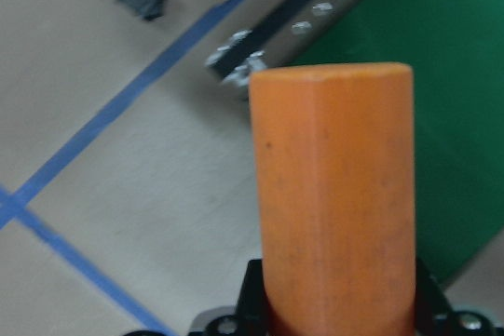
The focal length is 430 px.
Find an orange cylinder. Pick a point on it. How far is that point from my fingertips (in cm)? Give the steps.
Where the fingertips would meet: pixel (334, 283), depth ≈ 16.0 cm
Orange cylinder: pixel (333, 130), depth ≈ 10.7 cm
Ahead = object depth - fingertip depth = 10.7 - 16.0 = -5.3 cm
Right of the fingertips ≈ -0.4 cm
Down from the fingertips ≈ -5.7 cm
Distance = √(ahead² + right² + down²) = √((-5.3)² + (-0.4)² + (-5.7)²) = 7.8 cm
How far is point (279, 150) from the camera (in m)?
0.113
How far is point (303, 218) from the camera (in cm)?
11.2
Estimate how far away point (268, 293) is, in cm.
12.4
